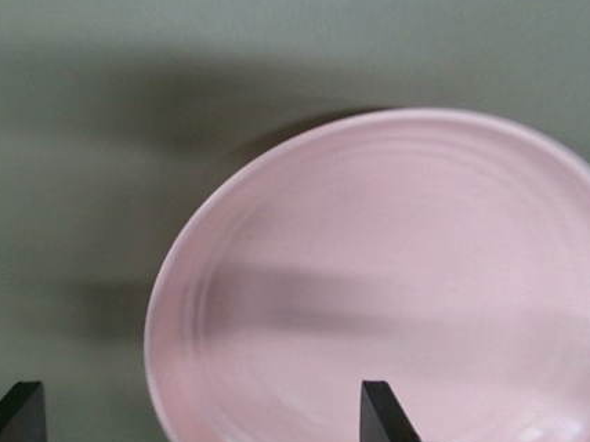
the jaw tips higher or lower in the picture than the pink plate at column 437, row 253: lower
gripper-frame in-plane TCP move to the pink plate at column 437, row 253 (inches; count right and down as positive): (3.8, -1.2)
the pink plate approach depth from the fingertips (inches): 2.7
